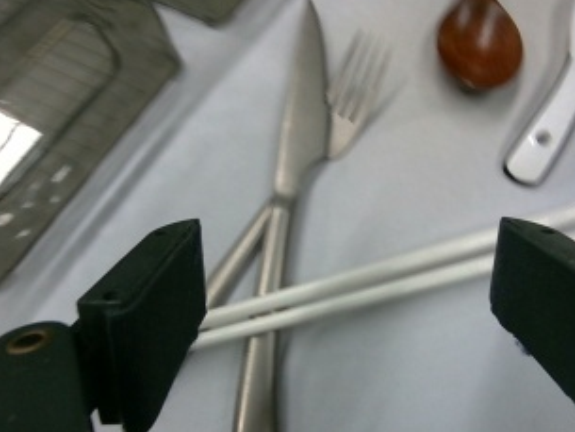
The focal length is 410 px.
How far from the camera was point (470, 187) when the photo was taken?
0.177 metres

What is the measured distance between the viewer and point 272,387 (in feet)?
0.509

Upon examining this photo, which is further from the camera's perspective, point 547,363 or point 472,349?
point 472,349

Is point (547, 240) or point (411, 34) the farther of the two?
point (411, 34)

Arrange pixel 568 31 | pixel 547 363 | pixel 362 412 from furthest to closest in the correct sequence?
pixel 568 31, pixel 362 412, pixel 547 363

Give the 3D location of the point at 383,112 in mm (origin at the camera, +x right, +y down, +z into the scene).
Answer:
(48, -51, 200)

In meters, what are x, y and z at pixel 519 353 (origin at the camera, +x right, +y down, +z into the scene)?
(0.088, 0.052, 0.148)

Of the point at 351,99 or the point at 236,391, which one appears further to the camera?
the point at 351,99

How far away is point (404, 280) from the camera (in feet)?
0.542

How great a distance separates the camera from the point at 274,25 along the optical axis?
23.3cm

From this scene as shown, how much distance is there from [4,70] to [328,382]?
163 millimetres

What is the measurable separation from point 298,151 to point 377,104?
2.00 inches

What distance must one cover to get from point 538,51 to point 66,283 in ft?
0.835

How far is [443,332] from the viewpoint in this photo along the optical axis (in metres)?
0.155

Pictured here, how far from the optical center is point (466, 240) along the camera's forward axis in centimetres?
16.7

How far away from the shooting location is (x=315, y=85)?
7.86 inches

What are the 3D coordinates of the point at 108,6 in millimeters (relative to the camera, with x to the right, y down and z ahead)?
(-74, -87, 174)

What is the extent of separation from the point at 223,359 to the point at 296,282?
0.138 ft

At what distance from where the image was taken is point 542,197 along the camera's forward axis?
6.71 inches

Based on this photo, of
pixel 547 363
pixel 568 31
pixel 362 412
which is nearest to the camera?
pixel 547 363

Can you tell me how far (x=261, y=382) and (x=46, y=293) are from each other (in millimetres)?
105

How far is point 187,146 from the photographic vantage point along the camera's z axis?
0.208 meters
